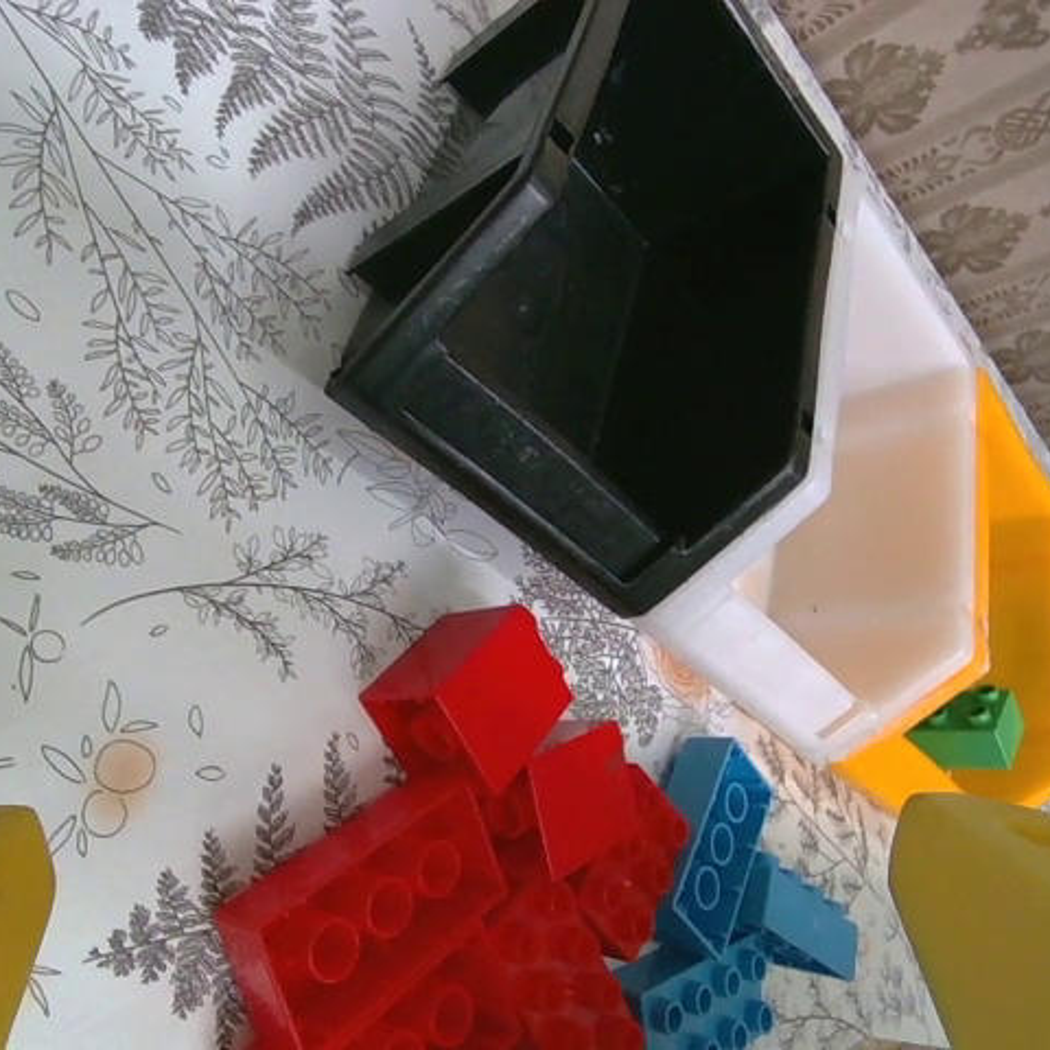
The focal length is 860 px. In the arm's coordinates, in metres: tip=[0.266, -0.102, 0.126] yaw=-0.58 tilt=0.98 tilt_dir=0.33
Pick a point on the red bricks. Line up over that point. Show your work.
Red bricks: at (372, 922)
Going straight down, the gripper lands at: (95, 801)
Error right in the picture ≈ 0.056 m
Error up in the picture ≈ -0.027 m
Picture right, in the arm's axes = (cos(yaw), sin(yaw)) = (cos(-0.58), sin(-0.58)) = (0.836, -0.548)
Picture up, in the arm's axes = (-sin(yaw), cos(yaw)) = (0.548, 0.836)
Move = error right · picture right + error up · picture up = 0.056 · (0.836, -0.548) + (-0.027) · (0.548, 0.836) = (0.032, -0.053) m
Goal = tip + move = (0.266, -0.102) + (0.032, -0.053) = (0.298, -0.155) m
Length of the move = √(0.032² + (-0.053)²) = 0.062 m
Lined up before the move (within 0.02 m)? 0.062 ≥ 0.02, so no
